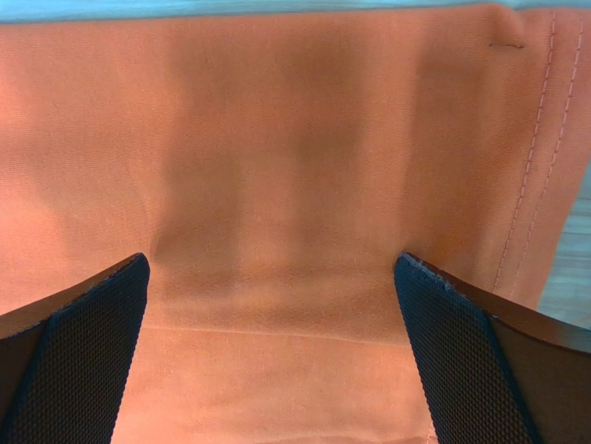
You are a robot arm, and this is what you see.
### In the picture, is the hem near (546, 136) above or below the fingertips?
above

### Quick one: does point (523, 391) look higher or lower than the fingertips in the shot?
lower

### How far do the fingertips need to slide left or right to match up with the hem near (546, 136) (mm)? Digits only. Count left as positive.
-85

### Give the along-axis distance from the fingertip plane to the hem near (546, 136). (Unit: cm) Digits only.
1.7

